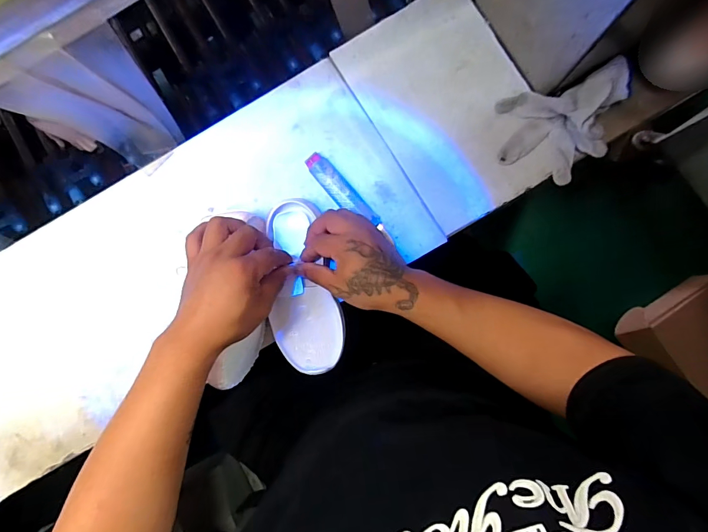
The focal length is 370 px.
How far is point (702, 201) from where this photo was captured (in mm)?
1021

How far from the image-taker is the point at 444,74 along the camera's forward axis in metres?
0.499

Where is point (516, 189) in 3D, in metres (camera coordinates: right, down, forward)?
(0.206, -0.097, 0.474)

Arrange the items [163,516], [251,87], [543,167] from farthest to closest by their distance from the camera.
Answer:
[251,87]
[543,167]
[163,516]

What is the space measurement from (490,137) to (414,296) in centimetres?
24.0

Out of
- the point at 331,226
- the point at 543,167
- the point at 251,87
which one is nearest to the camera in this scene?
the point at 331,226

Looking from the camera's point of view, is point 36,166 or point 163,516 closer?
point 163,516

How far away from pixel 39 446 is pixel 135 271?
0.256 m

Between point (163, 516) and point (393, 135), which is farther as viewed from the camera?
point (393, 135)

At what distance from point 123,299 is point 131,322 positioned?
0.111ft

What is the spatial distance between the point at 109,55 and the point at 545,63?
0.475 meters

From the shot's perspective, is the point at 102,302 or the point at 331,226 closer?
the point at 331,226

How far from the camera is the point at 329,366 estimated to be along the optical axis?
17.57 inches

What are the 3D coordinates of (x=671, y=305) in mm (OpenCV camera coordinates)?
(862, 106, 1014)

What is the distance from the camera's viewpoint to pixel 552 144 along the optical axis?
0.472 m

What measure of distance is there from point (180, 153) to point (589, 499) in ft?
1.815

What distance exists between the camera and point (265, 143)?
1.652ft

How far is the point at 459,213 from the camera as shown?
0.479 m

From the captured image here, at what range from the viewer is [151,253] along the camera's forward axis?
0.524 m

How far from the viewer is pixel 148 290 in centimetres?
52.5

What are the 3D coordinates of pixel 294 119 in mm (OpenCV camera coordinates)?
(-80, -196, 501)

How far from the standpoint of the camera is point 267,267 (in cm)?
38.4

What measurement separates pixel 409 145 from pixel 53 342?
55.2 cm
